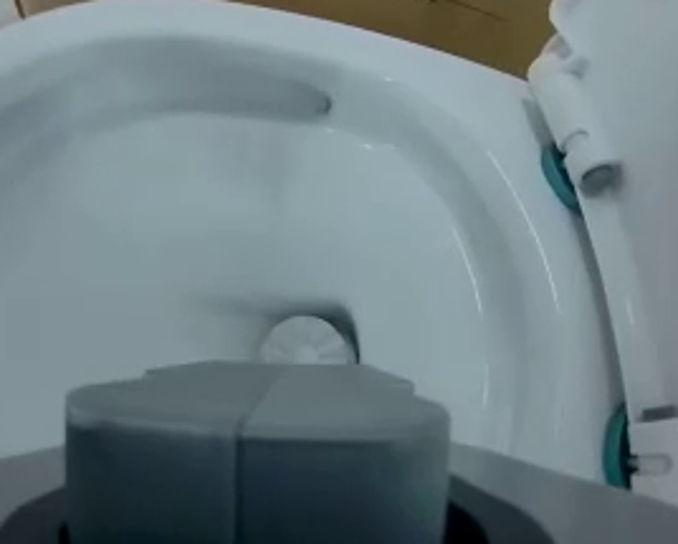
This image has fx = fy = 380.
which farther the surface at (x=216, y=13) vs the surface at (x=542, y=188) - the surface at (x=542, y=188)
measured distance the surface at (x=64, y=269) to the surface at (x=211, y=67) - 159 mm
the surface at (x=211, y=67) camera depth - 200 mm
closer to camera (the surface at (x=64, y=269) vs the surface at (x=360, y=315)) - the surface at (x=64, y=269)
